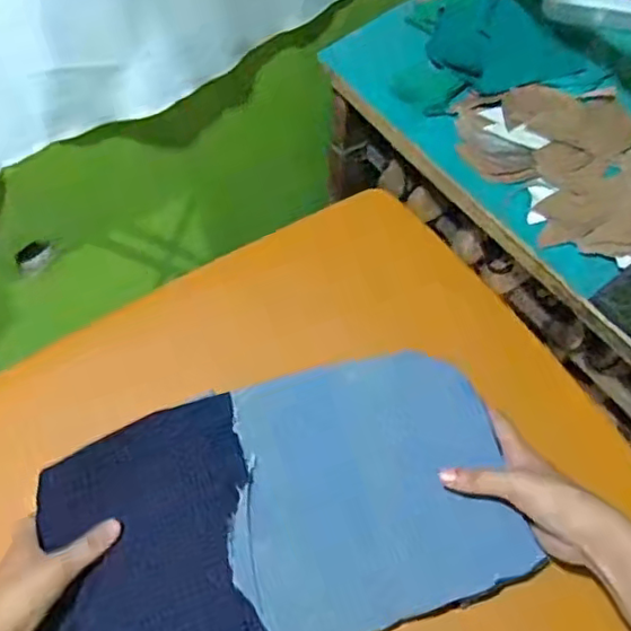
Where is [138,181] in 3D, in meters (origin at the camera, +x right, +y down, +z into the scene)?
(-0.292, -0.221, 1.047)

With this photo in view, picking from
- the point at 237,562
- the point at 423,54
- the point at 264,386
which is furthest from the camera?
the point at 423,54

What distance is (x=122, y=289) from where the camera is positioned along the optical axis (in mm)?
1171

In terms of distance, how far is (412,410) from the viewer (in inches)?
21.26

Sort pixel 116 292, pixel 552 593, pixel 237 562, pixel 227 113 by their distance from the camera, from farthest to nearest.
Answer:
pixel 116 292 → pixel 227 113 → pixel 552 593 → pixel 237 562

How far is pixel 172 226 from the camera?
1.163 metres

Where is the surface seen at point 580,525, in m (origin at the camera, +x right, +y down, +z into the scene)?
(0.177, 0.141, 0.455)

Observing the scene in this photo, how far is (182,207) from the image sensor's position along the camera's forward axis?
114.3 cm

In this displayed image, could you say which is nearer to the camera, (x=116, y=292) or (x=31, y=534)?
(x=31, y=534)

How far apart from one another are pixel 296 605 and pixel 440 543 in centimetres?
12.0

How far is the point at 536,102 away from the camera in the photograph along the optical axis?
88.2 cm

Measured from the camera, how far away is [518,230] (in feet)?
2.650

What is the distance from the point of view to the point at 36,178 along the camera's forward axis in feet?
2.880

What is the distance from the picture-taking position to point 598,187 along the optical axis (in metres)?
0.814

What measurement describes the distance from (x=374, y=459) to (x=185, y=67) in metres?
0.590

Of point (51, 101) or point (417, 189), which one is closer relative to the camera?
point (51, 101)

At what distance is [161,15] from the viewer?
0.764 meters

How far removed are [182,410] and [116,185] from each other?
1.914 ft

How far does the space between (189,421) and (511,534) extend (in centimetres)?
26.9

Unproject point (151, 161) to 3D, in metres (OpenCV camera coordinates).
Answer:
(-0.265, -0.248, 1.029)

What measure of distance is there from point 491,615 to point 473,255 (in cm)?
56.2

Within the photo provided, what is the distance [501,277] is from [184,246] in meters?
0.573

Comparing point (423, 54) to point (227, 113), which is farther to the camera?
point (227, 113)
